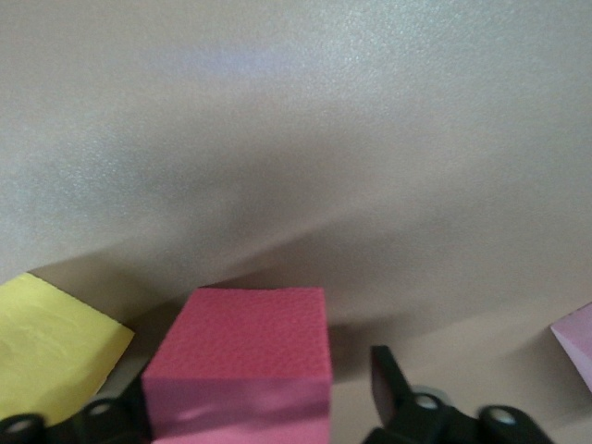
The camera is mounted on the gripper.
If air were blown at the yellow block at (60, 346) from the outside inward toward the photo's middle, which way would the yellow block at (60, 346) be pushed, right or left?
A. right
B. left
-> A. right
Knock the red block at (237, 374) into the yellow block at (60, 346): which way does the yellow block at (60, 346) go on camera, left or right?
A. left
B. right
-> A. left
